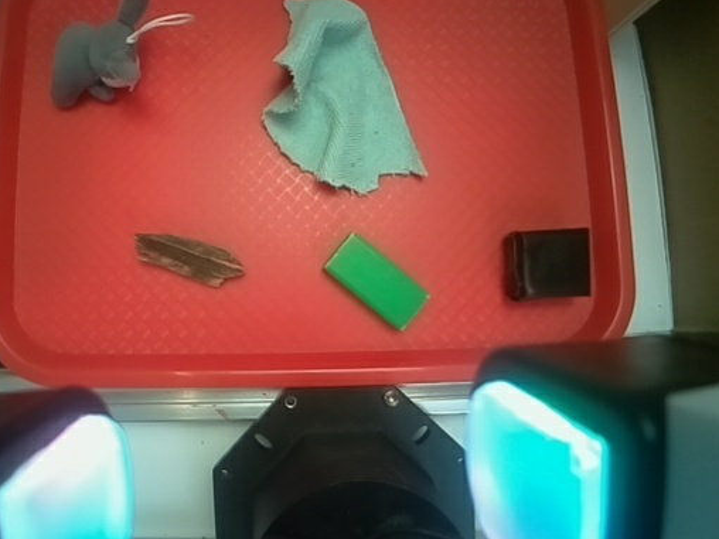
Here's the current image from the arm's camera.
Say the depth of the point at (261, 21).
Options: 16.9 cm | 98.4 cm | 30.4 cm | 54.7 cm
30.4 cm

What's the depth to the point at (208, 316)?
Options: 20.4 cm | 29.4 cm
29.4 cm

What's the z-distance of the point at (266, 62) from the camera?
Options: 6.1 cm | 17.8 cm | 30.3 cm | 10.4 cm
30.3 cm

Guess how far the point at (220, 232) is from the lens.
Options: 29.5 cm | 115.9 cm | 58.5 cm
29.5 cm

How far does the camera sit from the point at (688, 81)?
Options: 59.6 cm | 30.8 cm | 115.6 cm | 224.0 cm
30.8 cm

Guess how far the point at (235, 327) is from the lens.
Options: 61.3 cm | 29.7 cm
29.7 cm

